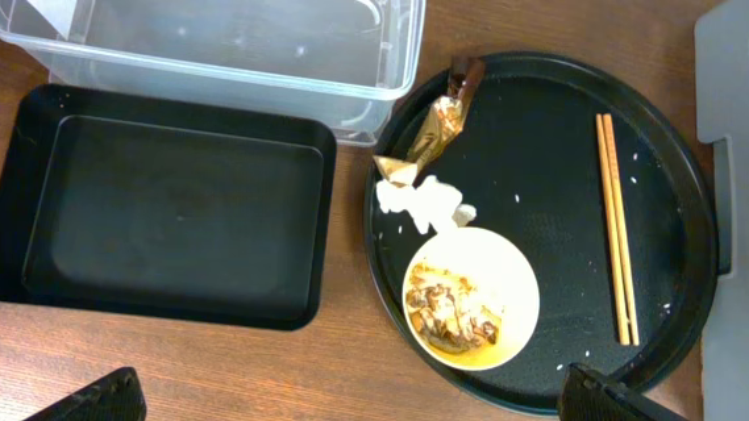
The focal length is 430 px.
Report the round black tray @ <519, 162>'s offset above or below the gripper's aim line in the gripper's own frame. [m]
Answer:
The TCP, moving up or down in the tool frame to center on the round black tray @ <519, 162>, needs to go 0.052 metres down.
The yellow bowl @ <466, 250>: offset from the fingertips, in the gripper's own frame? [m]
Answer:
Measured from the fingertips in the gripper's frame, the yellow bowl @ <466, 250> lies 0.101 metres right, 0.108 metres down and 0.272 metres forward.
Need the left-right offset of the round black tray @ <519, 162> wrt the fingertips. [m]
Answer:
Roughly 0.171 metres right for the round black tray @ <519, 162>.
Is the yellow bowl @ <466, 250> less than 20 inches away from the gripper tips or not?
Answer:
yes
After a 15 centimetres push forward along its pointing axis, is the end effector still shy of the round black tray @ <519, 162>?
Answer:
yes
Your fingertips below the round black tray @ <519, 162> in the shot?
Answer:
Yes.
